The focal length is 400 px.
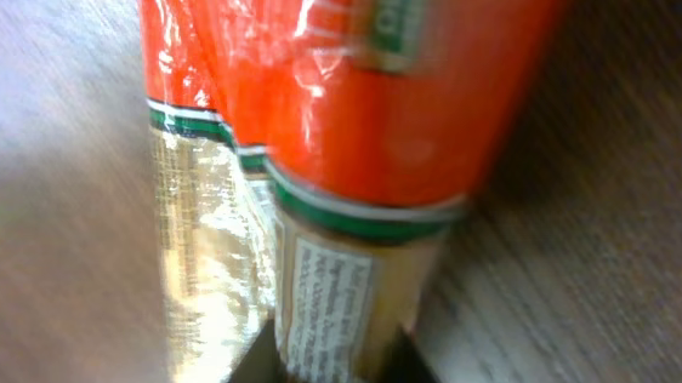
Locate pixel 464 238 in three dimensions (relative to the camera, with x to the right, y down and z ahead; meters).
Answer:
(0.031, 0.012, 0.099)

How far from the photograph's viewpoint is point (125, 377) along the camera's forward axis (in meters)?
0.173

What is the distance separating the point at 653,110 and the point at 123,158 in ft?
0.472

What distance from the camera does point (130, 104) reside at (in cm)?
12.2

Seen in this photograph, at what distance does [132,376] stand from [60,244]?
2.61 inches

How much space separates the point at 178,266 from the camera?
0.127 m

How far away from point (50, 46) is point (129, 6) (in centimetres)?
3.8

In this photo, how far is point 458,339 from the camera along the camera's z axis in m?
0.109

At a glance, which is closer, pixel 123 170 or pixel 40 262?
pixel 123 170

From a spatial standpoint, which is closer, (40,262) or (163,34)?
(163,34)

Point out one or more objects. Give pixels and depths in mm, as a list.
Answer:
- pack (308,136): 57 mm

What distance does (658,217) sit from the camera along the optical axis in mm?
84

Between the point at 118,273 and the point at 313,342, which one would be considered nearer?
the point at 313,342

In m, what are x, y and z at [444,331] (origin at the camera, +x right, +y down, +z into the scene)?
(0.029, 0.039, 0.110)

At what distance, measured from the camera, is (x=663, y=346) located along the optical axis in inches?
3.60

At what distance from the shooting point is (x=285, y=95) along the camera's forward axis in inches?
2.37

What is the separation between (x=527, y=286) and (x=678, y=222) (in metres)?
0.033

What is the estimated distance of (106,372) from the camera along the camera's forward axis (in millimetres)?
177
